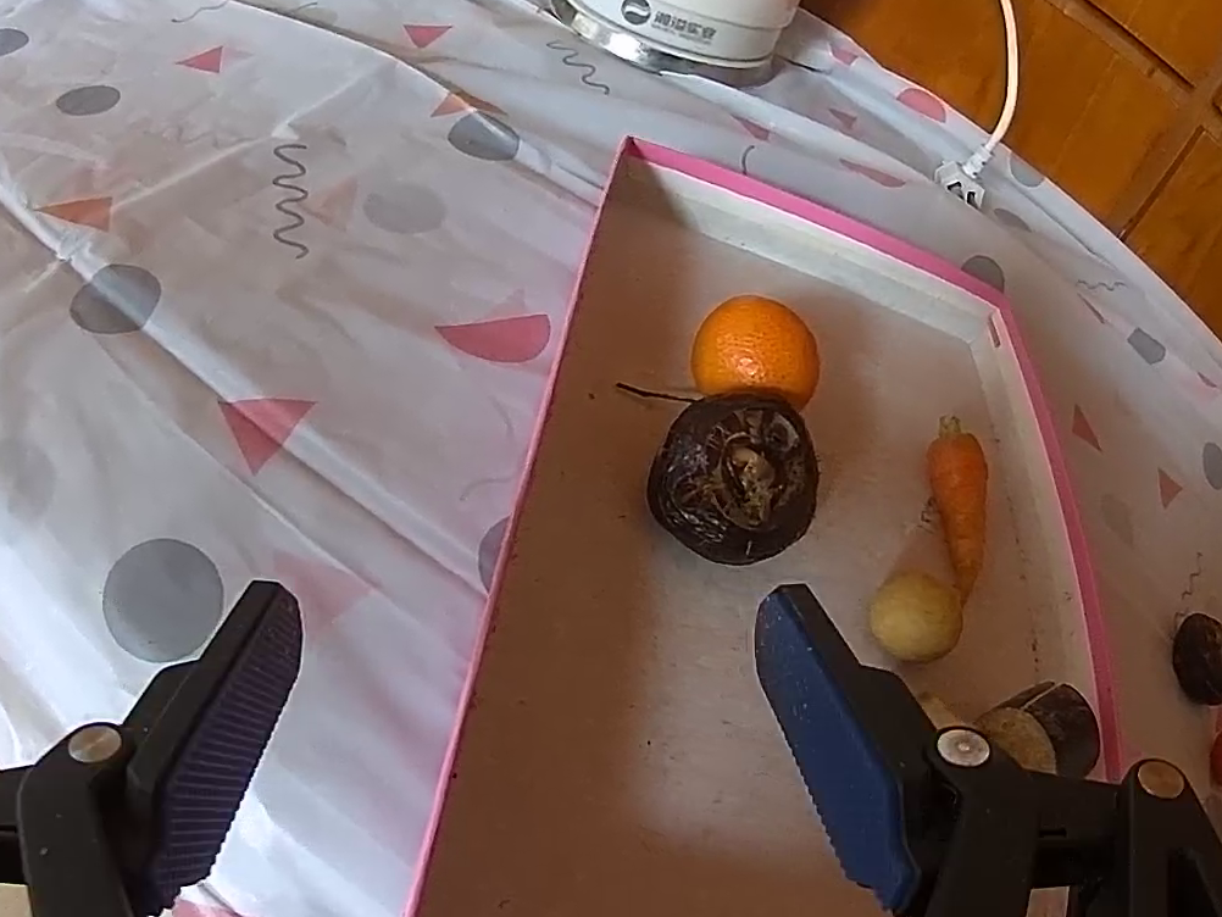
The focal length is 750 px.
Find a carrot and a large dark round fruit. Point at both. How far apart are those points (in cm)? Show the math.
Carrot: at (955, 462), depth ≈ 22.0 cm
Large dark round fruit: at (731, 484), depth ≈ 17.9 cm
Offset in the image plane ≈ 9.2 cm
Depth offset = 22.0 − 17.9 = 4.1 cm
Distance = √(offset in the image plane² + depth offset²) = √(9.2² + 4.1²) = 10.1 cm
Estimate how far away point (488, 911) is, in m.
0.125
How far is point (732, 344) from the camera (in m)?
0.206
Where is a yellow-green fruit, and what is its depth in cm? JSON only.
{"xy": [914, 610], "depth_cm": 17.4}
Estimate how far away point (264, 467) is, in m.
0.181
